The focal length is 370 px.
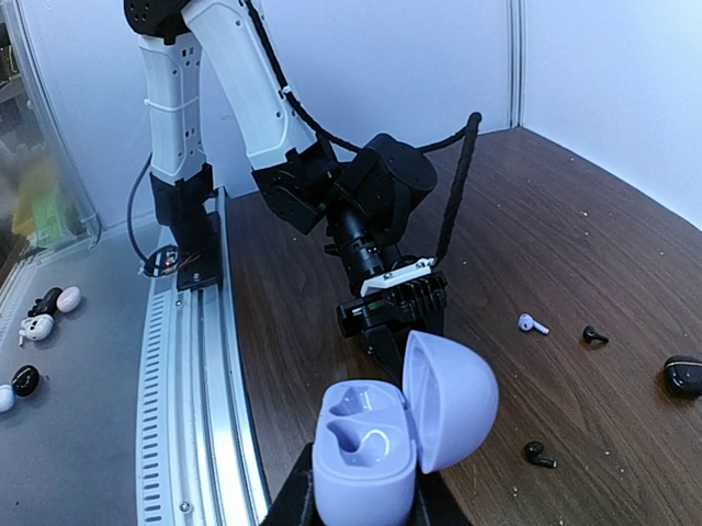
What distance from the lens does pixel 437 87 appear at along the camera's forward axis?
2.430 feet

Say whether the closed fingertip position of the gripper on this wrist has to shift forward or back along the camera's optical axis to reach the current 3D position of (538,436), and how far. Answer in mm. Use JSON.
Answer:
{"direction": "forward", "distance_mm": 176}

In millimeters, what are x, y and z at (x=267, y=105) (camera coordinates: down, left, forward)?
(-136, 78, 301)

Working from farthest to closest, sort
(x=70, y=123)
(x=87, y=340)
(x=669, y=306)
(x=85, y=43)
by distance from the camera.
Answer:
(x=70, y=123), (x=85, y=43), (x=87, y=340), (x=669, y=306)

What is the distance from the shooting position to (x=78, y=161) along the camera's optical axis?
22.58 inches

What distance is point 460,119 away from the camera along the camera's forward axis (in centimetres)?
80.3

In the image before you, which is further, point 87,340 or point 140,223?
point 140,223

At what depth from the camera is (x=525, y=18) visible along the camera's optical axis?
672 millimetres

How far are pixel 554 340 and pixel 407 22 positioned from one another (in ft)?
2.110

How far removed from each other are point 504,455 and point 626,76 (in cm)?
66.5

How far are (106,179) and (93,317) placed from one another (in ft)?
1.022

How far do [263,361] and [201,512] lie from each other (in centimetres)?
17.1

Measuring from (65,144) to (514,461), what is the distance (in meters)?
0.849

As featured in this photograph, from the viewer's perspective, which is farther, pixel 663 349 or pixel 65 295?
pixel 65 295

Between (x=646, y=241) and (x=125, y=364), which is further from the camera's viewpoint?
(x=646, y=241)

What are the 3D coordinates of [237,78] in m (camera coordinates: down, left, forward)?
(-0.162, 0.105, 0.291)

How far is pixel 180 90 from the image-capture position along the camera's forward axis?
35.1 centimetres

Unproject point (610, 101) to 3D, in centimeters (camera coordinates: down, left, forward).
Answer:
(-30.7, -49.0, 55.4)

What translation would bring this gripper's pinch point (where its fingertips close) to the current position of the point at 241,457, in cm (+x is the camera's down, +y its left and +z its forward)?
(12.1, 10.4, 19.7)

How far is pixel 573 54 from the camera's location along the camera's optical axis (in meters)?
0.596

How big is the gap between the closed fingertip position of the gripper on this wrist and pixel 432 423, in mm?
35

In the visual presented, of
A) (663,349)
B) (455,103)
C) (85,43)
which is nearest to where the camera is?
(663,349)

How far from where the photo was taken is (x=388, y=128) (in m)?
0.760

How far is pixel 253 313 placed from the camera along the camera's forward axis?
43.3 cm

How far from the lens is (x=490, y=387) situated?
0.072 m

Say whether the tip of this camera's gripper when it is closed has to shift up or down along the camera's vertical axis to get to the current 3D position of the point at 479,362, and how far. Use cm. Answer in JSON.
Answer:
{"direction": "up", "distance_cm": 3.2}

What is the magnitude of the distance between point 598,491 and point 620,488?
21 mm
